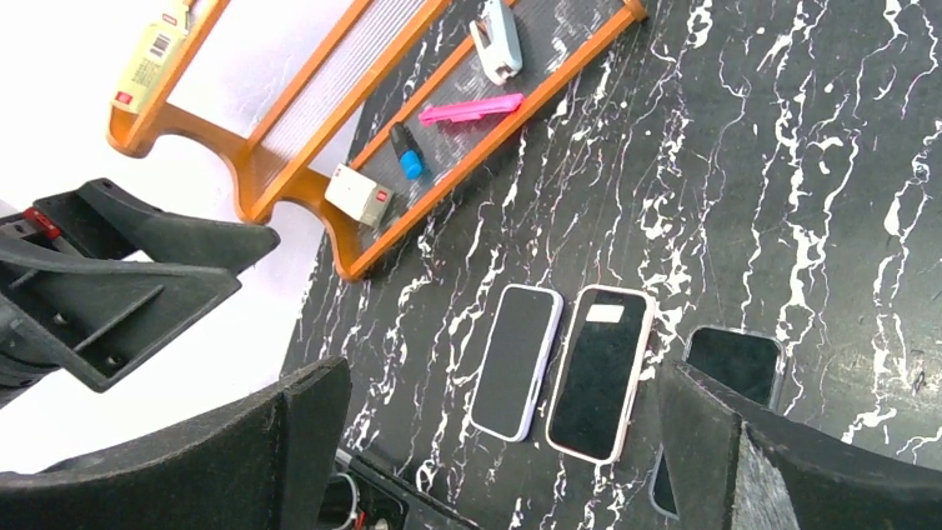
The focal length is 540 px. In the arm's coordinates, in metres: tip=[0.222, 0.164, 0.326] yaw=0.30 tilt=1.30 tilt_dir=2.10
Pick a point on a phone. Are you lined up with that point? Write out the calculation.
Phone: at (614, 311)
Where the gripper would land if lowered straight down: (793, 445)
Error right in the picture: about -0.126 m
Error up in the picture: about 0.123 m
Picture right, in the arm's axes = (cos(yaw), sin(yaw)) = (cos(0.30), sin(0.30)) = (0.955, 0.296)
Picture up, in the arm's axes = (-sin(yaw), cos(yaw)) = (-0.296, 0.955)
Move = error right * picture right + error up * picture up = -0.126 * (0.955, 0.296) + 0.123 * (-0.296, 0.955) = (-0.157, 0.080) m
New position = tip + move = (0.222, 0.164) + (-0.157, 0.080) = (0.065, 0.244) m
Distance to move = sqrt((-0.157)^2 + 0.080^2) = 0.176 m
Lined up (within 0.02 m)? 0.176 >= 0.02, so no
